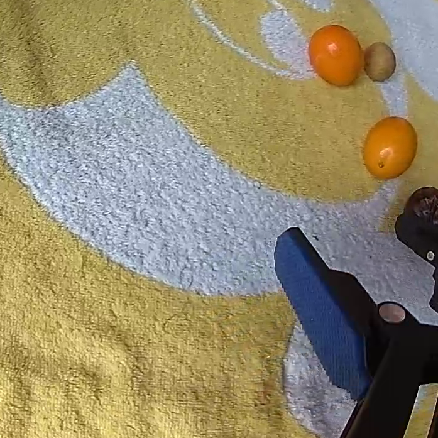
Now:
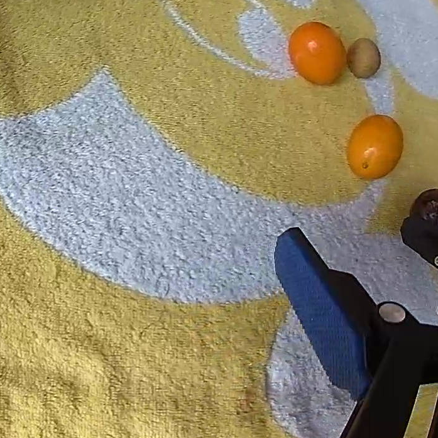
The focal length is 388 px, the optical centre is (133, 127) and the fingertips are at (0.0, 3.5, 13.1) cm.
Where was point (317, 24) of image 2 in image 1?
[336, 27]
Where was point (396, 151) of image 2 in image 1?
[410, 153]
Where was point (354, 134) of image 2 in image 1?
[369, 135]
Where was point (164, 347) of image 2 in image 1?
[187, 338]
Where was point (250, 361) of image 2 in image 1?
[268, 353]
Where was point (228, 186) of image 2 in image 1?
[250, 181]
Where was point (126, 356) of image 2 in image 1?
[149, 347]
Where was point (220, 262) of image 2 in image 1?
[242, 255]
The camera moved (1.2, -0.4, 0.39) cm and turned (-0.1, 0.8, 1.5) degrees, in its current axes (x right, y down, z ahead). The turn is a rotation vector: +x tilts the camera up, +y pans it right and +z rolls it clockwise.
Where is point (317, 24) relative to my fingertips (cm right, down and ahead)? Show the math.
Match in image 1: (336, 27)
Lens distortion: too large to triangulate
Depth ≈ 22.7 cm
Right of the camera ≈ 12.0 cm
Down from the camera ≈ -6.8 cm
From the fingertips = (right, down, depth) − fingertips = (12.0, -6.8, 22.7) − (0.0, 3.5, 13.1) = (12.0, -10.3, 9.6) cm
Would the fingertips close on that exact spot? no
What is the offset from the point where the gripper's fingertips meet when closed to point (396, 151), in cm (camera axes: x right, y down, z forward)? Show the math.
Match in image 1: (410, 153)
Lens distortion: too large to triangulate
Depth ≈ 20.2 cm
Right of the camera ≈ 16.4 cm
Down from the camera ≈ 1.5 cm
From the fingertips = (right, down, depth) − fingertips = (16.4, 1.5, 20.2) − (0.0, 3.5, 13.1) = (16.4, -2.0, 7.1) cm
Would the fingertips close on that exact spot? no
